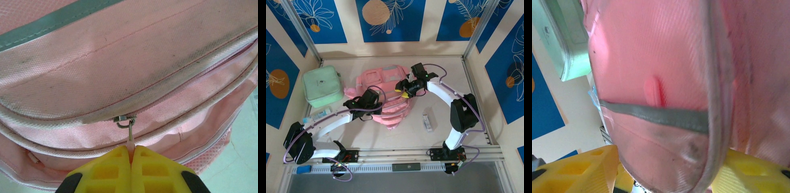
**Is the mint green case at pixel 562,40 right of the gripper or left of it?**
left

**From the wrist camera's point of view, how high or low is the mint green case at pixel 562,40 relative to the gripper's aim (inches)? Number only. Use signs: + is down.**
-1.0

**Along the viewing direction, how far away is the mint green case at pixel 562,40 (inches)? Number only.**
14.4

